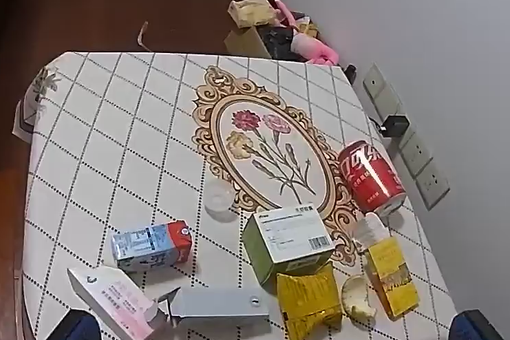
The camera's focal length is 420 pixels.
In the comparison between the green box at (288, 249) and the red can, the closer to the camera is the green box.
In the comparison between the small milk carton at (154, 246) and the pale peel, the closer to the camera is the small milk carton.
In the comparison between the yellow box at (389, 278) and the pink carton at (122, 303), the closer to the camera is the pink carton.
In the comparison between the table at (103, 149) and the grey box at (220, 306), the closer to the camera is the grey box.
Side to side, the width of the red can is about 2.7 in.
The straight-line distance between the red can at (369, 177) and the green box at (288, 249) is 7.4 in.
